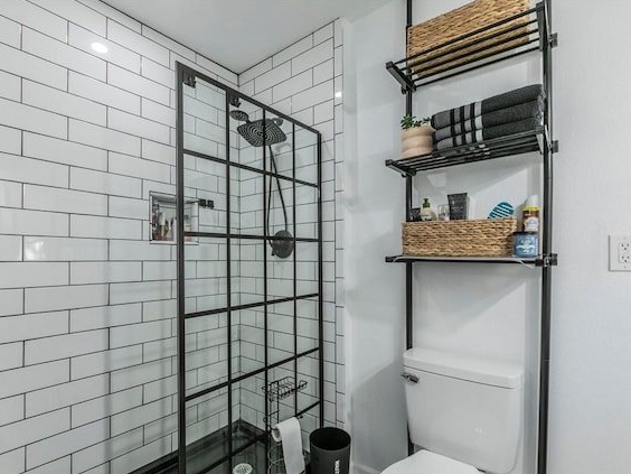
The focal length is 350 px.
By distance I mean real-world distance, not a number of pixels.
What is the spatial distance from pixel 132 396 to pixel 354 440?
1077 millimetres

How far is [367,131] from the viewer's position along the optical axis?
1.71 m

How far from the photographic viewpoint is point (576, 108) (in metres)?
1.25

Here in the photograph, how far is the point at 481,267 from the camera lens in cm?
140

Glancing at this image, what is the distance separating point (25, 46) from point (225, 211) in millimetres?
991

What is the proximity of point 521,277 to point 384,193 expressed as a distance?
647mm

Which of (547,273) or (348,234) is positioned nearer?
(547,273)

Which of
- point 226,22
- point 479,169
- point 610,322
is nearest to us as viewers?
point 610,322

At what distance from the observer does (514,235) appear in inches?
46.1

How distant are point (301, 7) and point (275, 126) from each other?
1.93 feet

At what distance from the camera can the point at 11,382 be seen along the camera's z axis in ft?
4.09

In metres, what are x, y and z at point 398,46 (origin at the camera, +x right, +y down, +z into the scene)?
(0.38, -0.87, 1.63)

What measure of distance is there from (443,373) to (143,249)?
4.63ft

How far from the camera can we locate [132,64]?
165 cm

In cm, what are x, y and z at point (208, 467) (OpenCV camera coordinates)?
(-40, 85, 129)

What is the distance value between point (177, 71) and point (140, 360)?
50.7 inches

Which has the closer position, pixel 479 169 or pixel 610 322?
pixel 610 322

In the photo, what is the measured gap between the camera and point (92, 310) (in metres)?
1.47

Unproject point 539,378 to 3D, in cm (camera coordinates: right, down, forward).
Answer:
(78, 49, 126)

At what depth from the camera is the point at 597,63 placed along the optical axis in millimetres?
1215

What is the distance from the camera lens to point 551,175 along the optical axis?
4.06ft

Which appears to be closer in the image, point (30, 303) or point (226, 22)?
point (30, 303)

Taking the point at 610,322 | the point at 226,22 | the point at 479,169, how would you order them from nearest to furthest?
the point at 610,322 → the point at 479,169 → the point at 226,22
